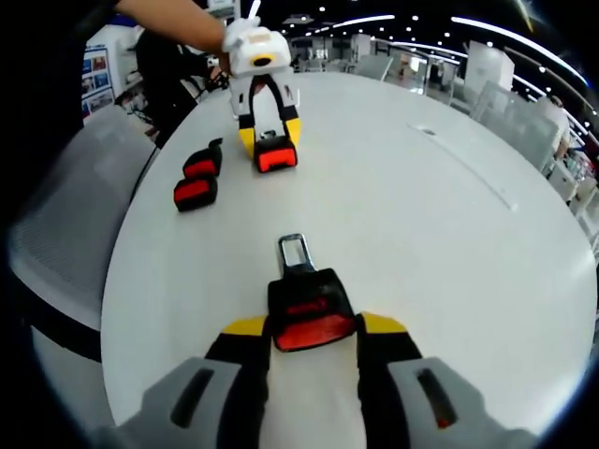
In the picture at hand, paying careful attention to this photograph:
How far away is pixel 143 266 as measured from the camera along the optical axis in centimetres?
15.6

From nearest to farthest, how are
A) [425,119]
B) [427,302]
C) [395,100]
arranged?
[427,302], [425,119], [395,100]

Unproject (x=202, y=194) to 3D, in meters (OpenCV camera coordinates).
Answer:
(-0.113, -0.039, 0.192)

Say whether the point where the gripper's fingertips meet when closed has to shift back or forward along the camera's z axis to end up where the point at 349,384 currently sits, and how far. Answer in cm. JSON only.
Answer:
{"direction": "back", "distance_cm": 3.1}

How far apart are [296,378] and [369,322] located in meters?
0.061

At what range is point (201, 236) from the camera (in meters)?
0.179

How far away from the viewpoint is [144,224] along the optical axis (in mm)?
196

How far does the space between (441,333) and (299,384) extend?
0.109 meters

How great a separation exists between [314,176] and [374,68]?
1542 mm

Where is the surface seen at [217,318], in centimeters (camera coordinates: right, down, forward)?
(-6.6, 6.6, 12.7)

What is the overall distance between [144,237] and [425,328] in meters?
0.300

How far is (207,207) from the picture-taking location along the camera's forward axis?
8.14 inches

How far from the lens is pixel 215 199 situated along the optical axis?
0.214m

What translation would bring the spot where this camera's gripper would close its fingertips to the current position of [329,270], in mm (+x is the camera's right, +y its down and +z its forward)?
(12, -34, 7)

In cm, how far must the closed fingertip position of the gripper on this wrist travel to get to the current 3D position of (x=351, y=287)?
3.8

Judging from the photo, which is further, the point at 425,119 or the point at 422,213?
the point at 425,119

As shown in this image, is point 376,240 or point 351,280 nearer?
point 351,280

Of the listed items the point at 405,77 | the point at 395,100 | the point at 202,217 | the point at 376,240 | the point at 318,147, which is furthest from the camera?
the point at 405,77

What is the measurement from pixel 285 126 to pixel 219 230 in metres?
0.169

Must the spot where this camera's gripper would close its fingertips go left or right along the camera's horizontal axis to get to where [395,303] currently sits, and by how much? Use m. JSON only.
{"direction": "right", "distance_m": 0.062}

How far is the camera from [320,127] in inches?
13.52

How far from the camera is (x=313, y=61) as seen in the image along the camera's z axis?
385.7cm

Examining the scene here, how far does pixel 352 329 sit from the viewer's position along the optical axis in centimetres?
10.1

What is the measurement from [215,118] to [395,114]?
1.667ft

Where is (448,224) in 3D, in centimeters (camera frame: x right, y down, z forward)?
(15.6, -0.6, 17.6)

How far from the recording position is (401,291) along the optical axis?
135mm

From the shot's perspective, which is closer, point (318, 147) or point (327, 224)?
point (327, 224)
